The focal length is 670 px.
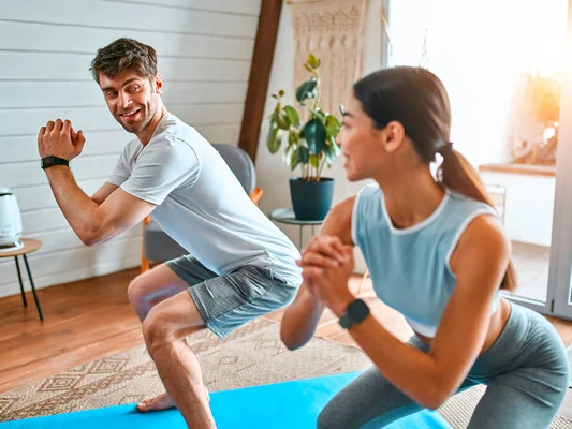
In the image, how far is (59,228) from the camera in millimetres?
3844

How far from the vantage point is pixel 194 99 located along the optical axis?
13.6ft

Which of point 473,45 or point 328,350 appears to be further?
point 473,45

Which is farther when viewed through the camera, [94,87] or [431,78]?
[94,87]

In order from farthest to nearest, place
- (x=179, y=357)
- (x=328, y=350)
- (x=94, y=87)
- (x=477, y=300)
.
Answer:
(x=94, y=87) > (x=328, y=350) > (x=179, y=357) > (x=477, y=300)

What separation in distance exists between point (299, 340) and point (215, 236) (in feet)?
1.96

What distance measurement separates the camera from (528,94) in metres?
3.68

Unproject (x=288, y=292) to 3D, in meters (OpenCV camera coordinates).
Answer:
(0.01, 0.23, 2.01)

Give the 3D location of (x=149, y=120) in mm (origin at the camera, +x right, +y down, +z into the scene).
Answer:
(-413, -285, 2038)

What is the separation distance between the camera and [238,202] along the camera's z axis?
2016 millimetres

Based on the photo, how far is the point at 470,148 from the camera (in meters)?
3.95

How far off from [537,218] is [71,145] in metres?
2.59

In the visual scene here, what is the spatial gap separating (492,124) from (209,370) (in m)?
2.20

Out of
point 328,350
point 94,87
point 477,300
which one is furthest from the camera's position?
point 94,87

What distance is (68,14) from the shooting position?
3.30 meters

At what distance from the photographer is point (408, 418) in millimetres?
2251

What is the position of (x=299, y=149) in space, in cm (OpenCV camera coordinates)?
(8, -36, 371)

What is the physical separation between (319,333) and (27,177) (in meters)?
1.74

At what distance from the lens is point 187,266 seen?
2158 mm

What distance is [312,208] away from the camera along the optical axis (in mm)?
3743

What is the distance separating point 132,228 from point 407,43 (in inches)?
78.8

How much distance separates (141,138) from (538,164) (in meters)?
2.40
